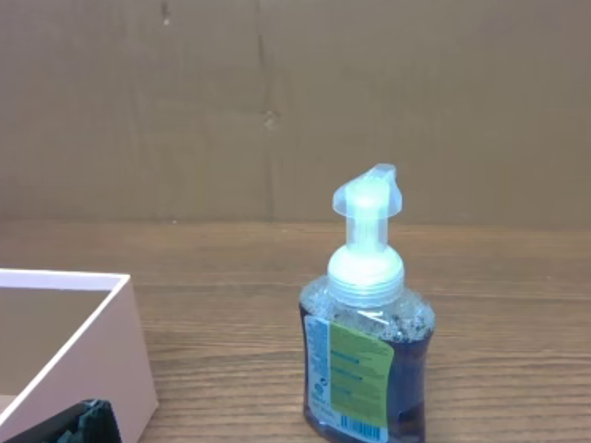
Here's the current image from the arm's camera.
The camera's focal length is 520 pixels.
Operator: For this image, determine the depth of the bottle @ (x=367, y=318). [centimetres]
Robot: 27.6
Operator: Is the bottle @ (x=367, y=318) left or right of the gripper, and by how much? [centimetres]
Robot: 0.6 right
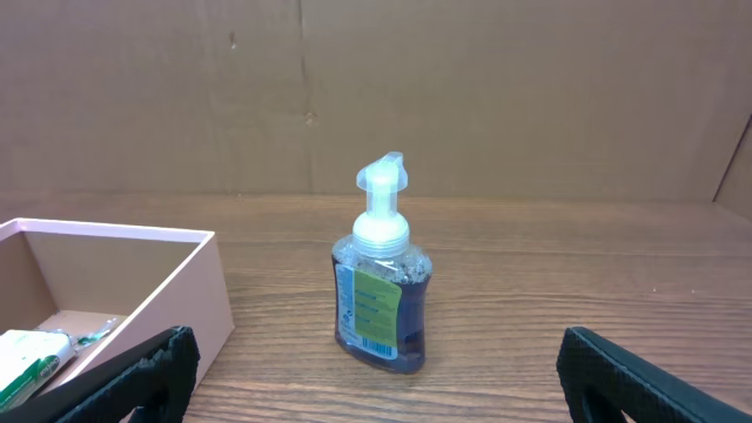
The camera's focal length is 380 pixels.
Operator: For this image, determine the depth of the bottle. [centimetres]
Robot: 27.6
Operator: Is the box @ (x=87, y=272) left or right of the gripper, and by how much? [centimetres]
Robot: 26.2 left
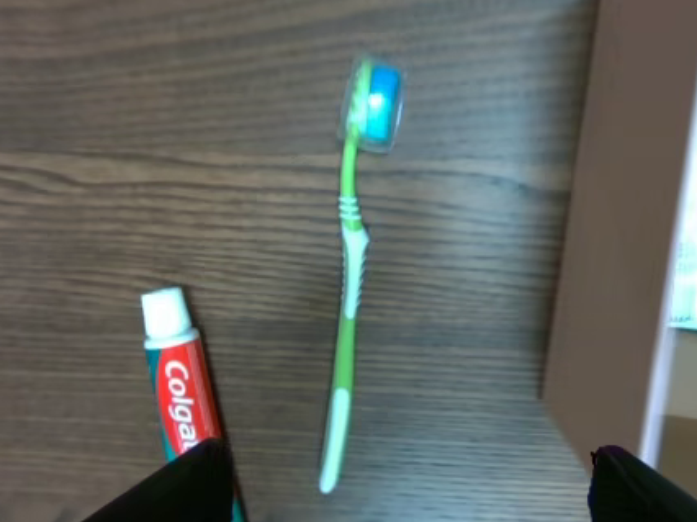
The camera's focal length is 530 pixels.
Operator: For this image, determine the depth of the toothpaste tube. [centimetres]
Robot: 22.3
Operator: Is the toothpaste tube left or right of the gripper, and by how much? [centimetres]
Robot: 9.4 left
